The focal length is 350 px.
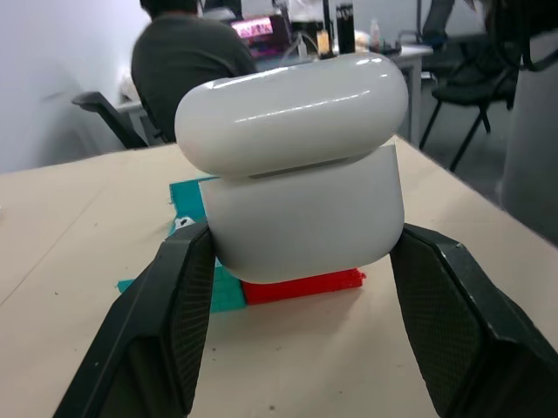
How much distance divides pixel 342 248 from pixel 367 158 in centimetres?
2.3

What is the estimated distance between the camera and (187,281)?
0.071 m

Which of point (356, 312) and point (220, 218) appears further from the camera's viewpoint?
point (356, 312)

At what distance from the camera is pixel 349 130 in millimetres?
76

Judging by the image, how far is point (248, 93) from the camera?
0.078 metres

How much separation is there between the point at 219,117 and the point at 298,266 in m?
0.041

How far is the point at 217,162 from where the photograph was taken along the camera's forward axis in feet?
0.258

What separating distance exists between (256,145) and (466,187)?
1.022 feet

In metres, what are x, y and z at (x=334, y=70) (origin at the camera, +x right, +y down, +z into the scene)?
(0.014, -0.033, 0.079)

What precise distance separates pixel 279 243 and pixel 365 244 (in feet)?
0.071

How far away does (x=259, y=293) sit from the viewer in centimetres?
21.1

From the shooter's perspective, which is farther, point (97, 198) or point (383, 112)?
point (97, 198)

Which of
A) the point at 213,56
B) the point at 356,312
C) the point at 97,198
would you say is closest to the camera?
the point at 356,312

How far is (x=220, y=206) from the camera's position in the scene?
87 mm

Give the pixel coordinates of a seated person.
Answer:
(187, 65)

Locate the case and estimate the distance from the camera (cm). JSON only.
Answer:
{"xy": [296, 200], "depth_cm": 8.3}

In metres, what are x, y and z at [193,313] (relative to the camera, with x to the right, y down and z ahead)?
(-0.017, 0.022, 0.073)

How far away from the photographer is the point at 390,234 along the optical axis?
0.283 feet

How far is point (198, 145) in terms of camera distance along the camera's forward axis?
0.078m
